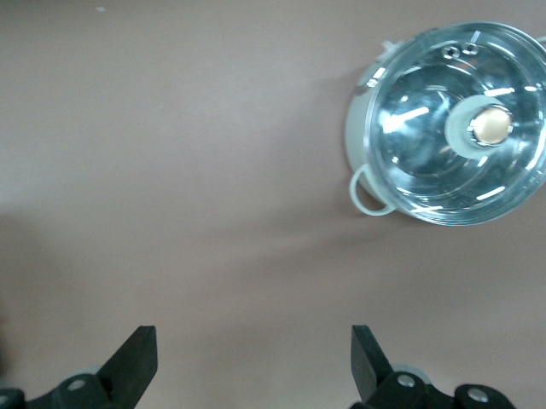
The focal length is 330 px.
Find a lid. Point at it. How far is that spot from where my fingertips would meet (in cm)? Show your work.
Where the fingertips would meet: at (254, 333), depth ≈ 16.4 cm
Lid: at (455, 128), depth ≈ 35.8 cm
Forward = object depth - fingertip depth = 35.8 - 16.4 = 19.4 cm
Right of the fingertips ≈ 20.7 cm
Down from the fingertips ≈ -15.0 cm
Straight-line distance = √(forward² + right² + down²) = √(19.4² + 20.7² + (-15.0)²) = 32.1 cm
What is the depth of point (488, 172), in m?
0.45
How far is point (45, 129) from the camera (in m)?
0.54
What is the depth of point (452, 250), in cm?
56.2
